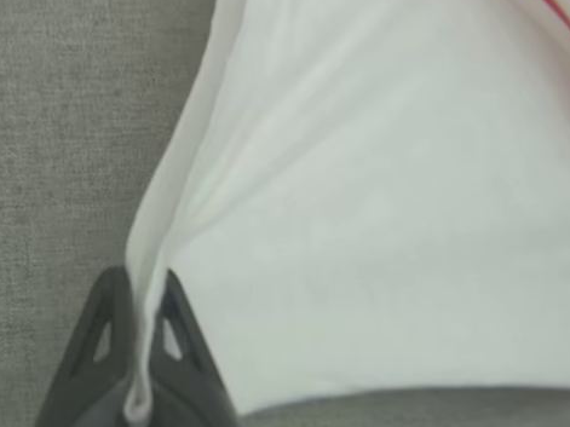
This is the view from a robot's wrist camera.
The estimated depth of point (44, 338) from the camera is thirteen centimetres.
Given point (22, 226) and point (569, 63), the farther one from the lens is point (569, 63).
The actual distance between point (519, 335) and point (140, 180) is close to eleven centimetres.
